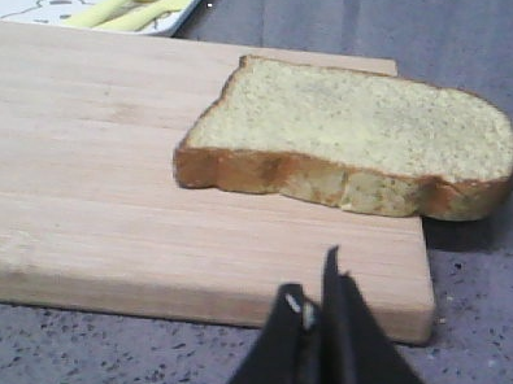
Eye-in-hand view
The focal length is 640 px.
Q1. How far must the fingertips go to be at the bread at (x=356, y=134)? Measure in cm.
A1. about 16.8 cm

